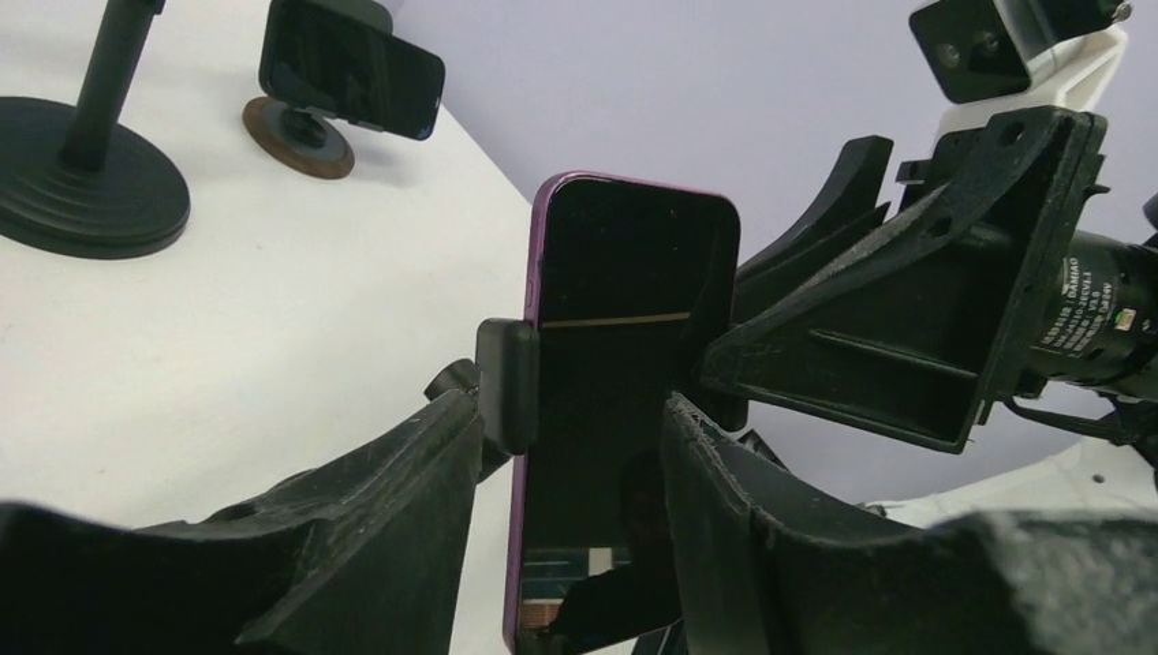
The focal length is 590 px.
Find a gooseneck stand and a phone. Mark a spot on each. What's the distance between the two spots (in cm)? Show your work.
Gooseneck stand: pixel (94, 191), depth ≈ 32.8 cm
Phone: pixel (343, 71), depth ≈ 45.5 cm
Offset in the image plane ≈ 15.1 cm
Depth offset = 45.5 - 32.8 = 12.7 cm
Distance = sqrt(offset in the image plane^2 + depth offset^2) = sqrt(15.1^2 + 12.7^2) = 19.7 cm
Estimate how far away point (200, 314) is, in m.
0.344
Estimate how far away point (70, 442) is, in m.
0.261
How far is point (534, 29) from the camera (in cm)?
73.9
